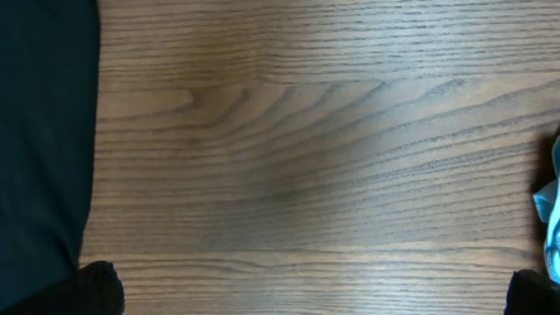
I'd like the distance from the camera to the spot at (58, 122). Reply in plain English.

I'd say 29.4 centimetres.

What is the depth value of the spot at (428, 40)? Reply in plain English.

26.4 centimetres or so.

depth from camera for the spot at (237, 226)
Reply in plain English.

31.2 centimetres or so.

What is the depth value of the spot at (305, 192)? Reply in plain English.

Approximately 29.9 centimetres.

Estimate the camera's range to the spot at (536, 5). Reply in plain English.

25.0 centimetres or so.

